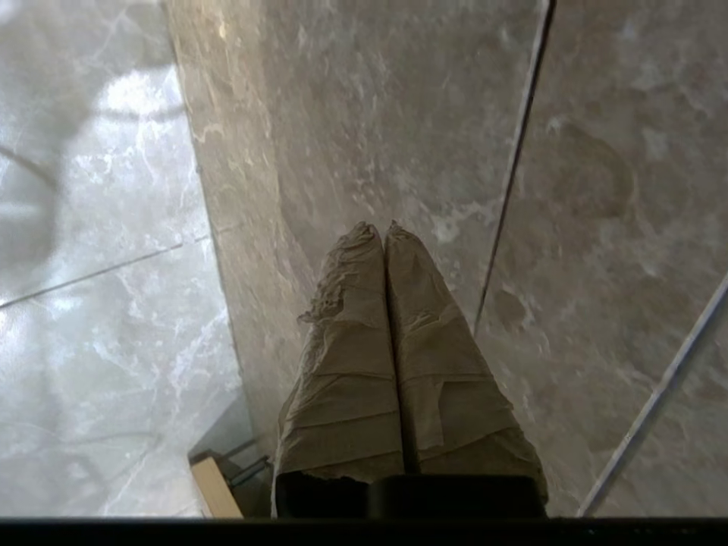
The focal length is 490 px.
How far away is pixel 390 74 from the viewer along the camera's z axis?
0.263 m

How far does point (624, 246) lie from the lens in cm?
19.3

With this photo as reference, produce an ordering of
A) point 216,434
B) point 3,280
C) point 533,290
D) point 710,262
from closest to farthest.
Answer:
point 710,262, point 533,290, point 3,280, point 216,434

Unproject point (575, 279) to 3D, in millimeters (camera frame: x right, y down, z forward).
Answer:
(91, 3, 216)

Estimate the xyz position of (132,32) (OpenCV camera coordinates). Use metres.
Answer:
(-0.218, -0.225, 0.445)

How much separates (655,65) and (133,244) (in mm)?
527

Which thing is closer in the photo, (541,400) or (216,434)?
(541,400)

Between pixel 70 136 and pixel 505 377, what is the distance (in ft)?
1.462

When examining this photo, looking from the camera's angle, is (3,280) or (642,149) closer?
(642,149)

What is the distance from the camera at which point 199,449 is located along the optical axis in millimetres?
845

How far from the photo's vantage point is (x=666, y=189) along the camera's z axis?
173mm

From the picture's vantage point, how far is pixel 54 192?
0.468 meters

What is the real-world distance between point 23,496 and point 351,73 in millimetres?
729

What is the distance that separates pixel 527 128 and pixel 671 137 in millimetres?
57

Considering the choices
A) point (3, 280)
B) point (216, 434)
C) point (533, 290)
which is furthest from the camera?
point (216, 434)

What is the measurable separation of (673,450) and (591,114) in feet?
0.460

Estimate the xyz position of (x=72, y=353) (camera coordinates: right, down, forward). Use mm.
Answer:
(-352, 97, 567)

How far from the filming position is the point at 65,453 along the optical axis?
2.141 ft

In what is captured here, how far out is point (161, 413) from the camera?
73.0 centimetres

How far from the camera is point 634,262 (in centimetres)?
19.2

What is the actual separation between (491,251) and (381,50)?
0.121m

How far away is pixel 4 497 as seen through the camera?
627 millimetres
